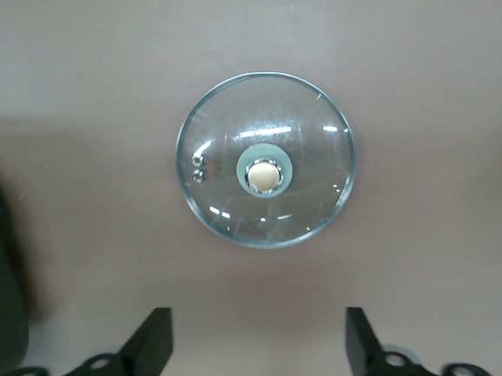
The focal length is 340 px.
Forward distance along the gripper's axis, fingertips to the lid in metres? Digits only.
=> 0.277
How far above or below the gripper's pointing line does the lid sit in the in-hand camera in metres?
=> up by 0.088
